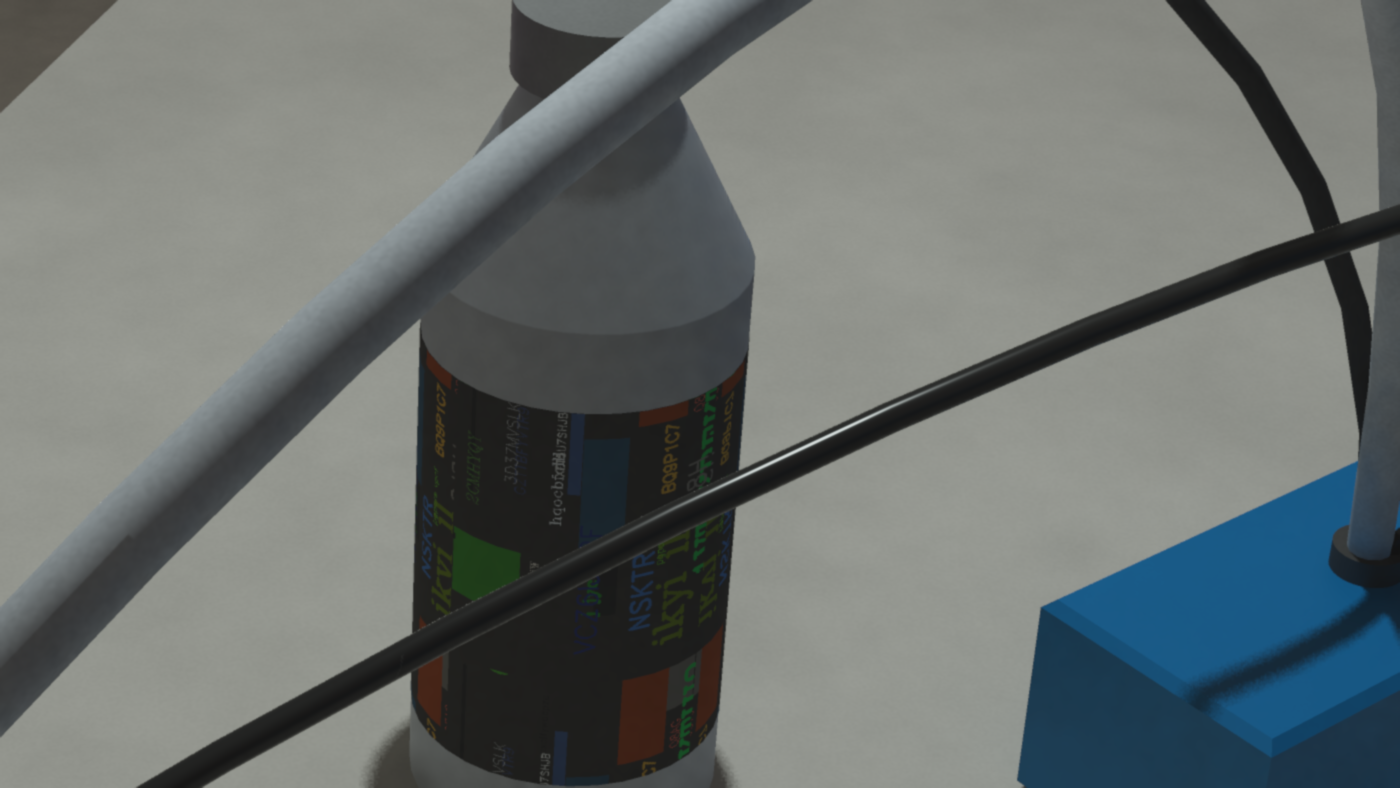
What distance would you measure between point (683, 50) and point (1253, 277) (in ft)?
0.437

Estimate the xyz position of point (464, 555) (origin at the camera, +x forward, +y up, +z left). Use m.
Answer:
(0.597, -0.028, 0.041)

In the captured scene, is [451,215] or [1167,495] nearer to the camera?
[451,215]

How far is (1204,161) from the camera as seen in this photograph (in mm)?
881

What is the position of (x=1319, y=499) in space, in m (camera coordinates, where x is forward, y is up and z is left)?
(0.660, -0.020, -0.119)

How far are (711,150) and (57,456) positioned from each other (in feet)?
0.698

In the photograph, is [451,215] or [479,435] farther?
[479,435]

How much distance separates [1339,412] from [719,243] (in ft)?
0.801

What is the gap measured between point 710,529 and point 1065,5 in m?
0.395

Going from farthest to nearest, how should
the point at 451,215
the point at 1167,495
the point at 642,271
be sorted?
the point at 1167,495
the point at 642,271
the point at 451,215

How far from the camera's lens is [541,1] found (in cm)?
56.4

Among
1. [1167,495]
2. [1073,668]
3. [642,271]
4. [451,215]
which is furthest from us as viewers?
[1167,495]

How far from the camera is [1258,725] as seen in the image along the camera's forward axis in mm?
594

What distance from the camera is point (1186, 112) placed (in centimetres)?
90.5

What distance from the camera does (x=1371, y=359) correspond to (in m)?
0.601

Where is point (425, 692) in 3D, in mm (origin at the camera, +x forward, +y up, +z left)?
(622, -54, 50)

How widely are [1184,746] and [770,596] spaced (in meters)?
0.117

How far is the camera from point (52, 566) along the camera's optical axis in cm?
31.6

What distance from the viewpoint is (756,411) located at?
75.9cm

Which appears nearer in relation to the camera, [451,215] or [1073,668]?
[451,215]

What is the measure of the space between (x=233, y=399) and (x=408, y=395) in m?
0.434

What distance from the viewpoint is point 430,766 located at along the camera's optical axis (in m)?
0.627

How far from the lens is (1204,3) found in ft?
1.817
